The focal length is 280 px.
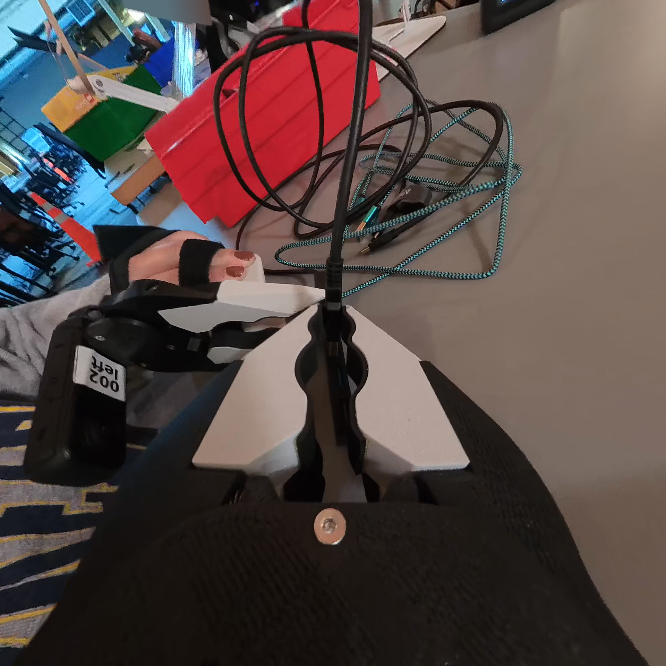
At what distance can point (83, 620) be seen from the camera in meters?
0.04

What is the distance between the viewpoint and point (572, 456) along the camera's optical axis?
0.12 meters

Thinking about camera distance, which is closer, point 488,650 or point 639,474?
point 488,650

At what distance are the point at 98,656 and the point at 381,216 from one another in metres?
0.27

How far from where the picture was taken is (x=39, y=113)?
166.58 inches

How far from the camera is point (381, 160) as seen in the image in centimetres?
29.6

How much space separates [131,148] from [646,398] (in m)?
1.10

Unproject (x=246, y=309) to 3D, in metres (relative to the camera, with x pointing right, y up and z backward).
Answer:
(-0.052, 0.014, -0.167)

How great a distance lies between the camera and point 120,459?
0.556ft

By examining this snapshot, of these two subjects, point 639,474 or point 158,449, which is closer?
point 158,449

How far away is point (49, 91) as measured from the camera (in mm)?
4187

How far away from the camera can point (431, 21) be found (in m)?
0.41

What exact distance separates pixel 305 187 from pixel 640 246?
302mm

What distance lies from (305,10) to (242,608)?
0.35 m

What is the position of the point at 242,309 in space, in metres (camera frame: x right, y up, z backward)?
(-0.054, 0.014, -0.167)

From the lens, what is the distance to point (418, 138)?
286mm

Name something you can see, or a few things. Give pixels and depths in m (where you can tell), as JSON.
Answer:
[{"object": "black cable", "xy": [355, 144]}, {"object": "red box", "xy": [259, 144], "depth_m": 0.321}, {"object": "patterned carpet", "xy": [36, 522], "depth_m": 0.180}, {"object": "teal braided cable", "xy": [432, 274]}, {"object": "grey table", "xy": [540, 324], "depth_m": 0.150}]

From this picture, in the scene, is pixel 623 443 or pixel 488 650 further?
pixel 623 443
